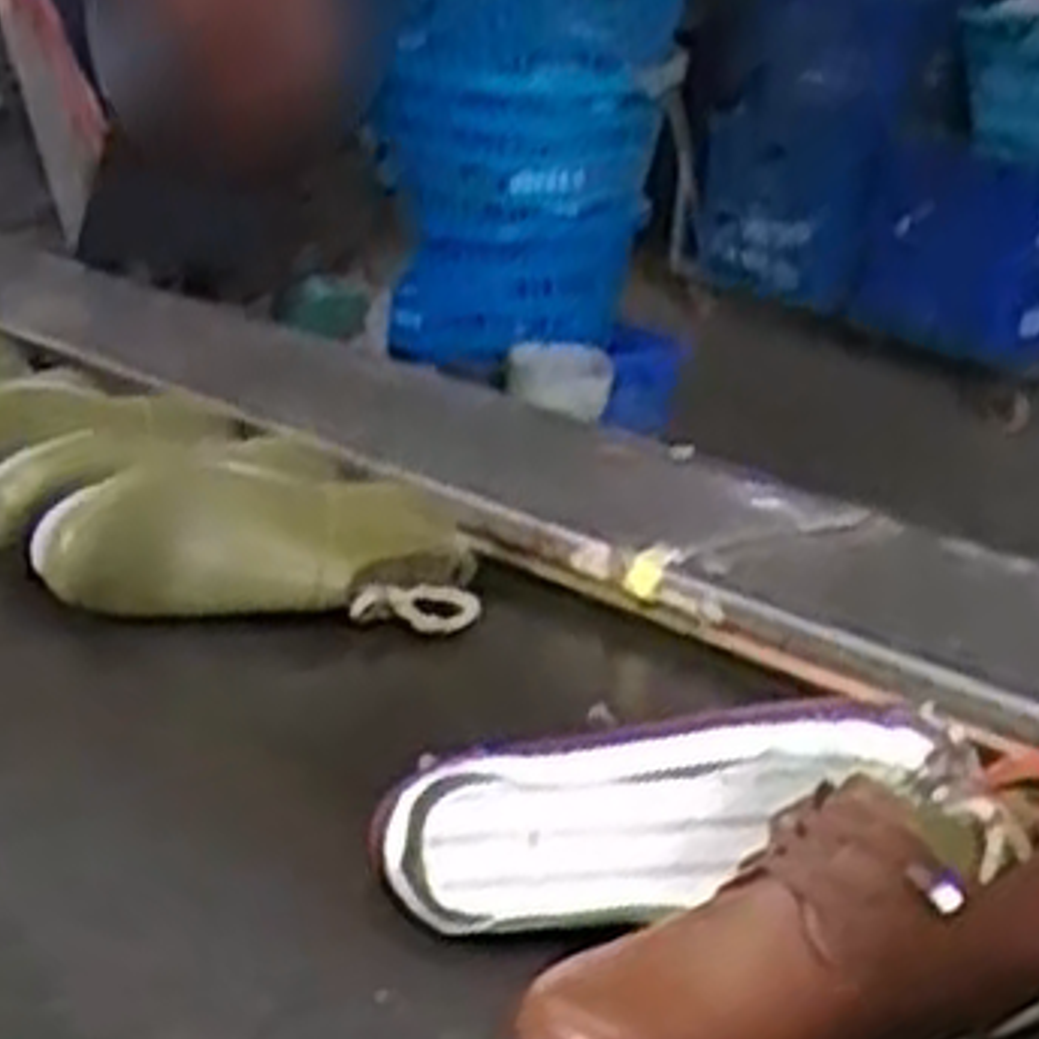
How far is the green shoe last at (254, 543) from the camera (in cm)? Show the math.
Edges: (33, 532), (475, 557)
Physical span ≈ 23.6 cm
Span in pixels = √((475 − 33)² + (557 − 532)²) = 443 px
Focal length ≈ 2040 px
Depth = focal length × physical span ÷ span in pixels = 2040 × 23.6 ÷ 443 = 108.7 cm
